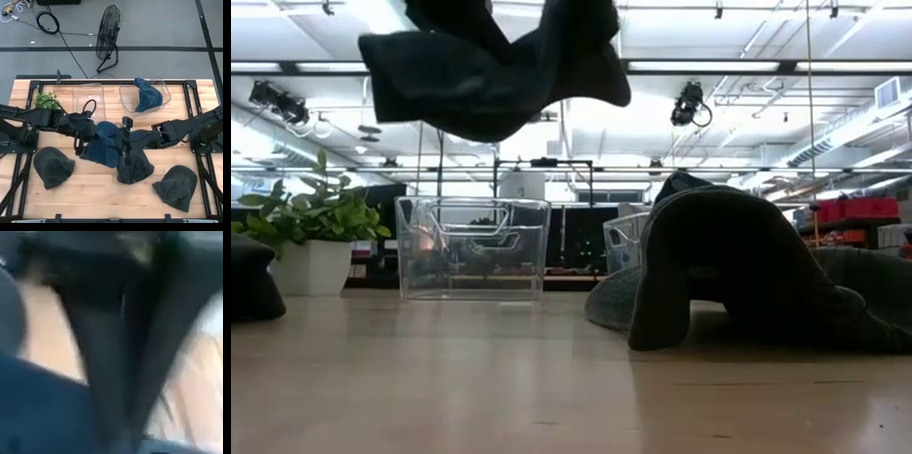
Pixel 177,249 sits 16.1 centimeters from the camera.
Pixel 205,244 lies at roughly 16.1 centimeters from the camera.
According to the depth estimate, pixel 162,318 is 16.9 centimeters from the camera.
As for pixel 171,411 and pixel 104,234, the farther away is pixel 171,411.
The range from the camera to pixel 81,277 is 16.3 centimeters.
